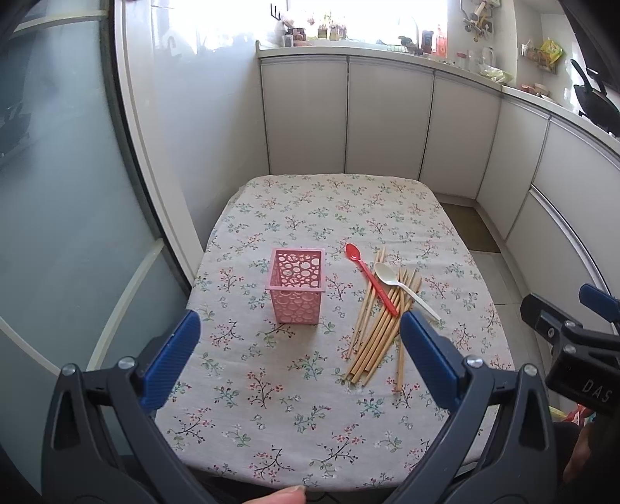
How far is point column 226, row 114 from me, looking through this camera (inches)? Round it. 26 in or so.
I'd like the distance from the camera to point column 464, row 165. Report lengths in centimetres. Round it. Close to 96 cm.
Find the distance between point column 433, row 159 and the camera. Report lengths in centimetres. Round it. The depth is 98 cm.
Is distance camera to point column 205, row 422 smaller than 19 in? Yes
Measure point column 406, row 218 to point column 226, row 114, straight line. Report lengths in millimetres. Somewhere around 626 mm.
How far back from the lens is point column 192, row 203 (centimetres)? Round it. I'd estimate 58 cm.
